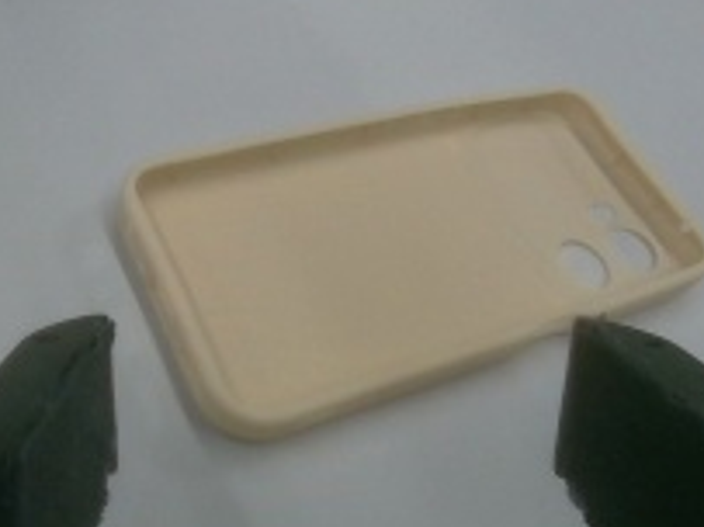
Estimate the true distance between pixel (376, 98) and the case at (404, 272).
approx 0.068 m
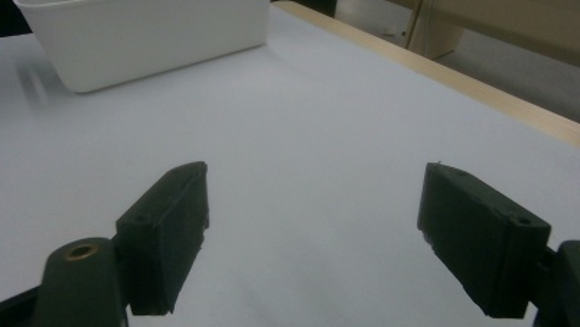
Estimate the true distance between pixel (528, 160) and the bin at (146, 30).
approx 0.404 m
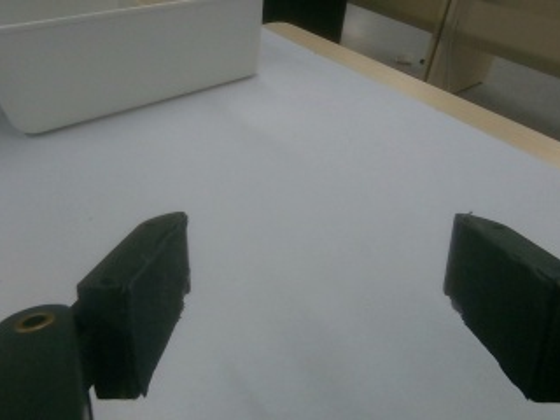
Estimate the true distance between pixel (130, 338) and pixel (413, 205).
approx 0.266 m
